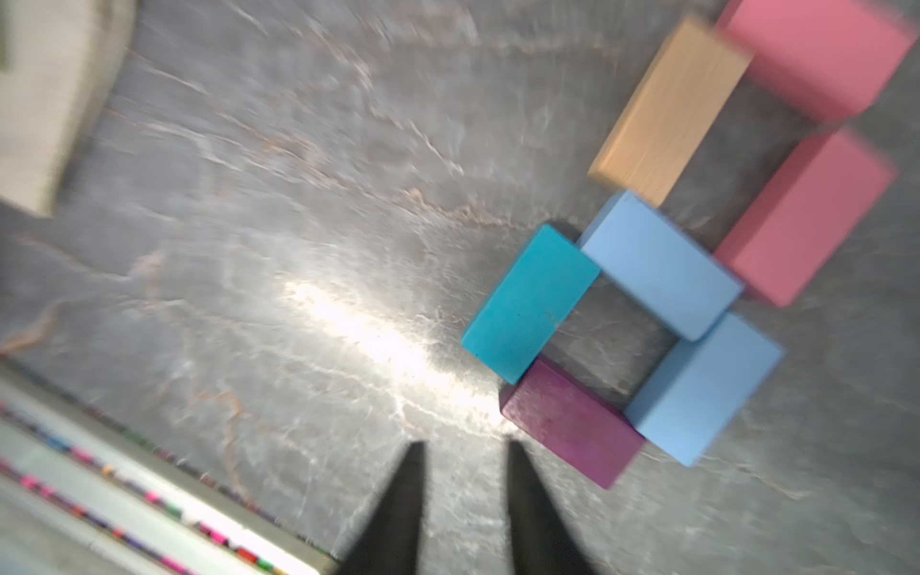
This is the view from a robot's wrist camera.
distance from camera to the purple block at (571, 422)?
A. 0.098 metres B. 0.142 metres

B

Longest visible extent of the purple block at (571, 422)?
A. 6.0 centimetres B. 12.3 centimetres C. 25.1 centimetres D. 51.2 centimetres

A

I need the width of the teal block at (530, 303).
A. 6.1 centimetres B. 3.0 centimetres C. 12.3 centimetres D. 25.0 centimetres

B

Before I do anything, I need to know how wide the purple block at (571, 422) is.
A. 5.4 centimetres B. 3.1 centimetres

B

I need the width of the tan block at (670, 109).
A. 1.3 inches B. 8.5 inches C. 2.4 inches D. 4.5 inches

A

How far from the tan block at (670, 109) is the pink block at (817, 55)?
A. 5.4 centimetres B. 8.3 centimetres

A

